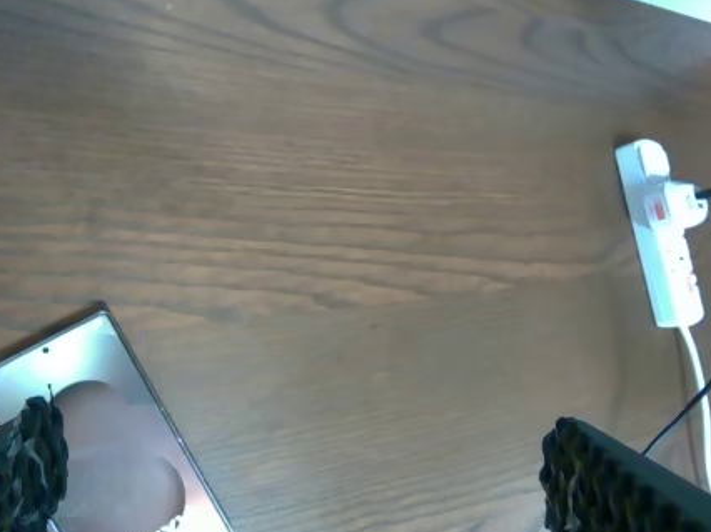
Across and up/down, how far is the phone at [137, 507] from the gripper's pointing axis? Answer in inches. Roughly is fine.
left by 4 inches, down by 7 inches
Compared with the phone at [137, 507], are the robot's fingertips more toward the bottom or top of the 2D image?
top
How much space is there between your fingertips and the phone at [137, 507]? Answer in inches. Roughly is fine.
10 inches
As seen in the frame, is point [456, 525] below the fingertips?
yes
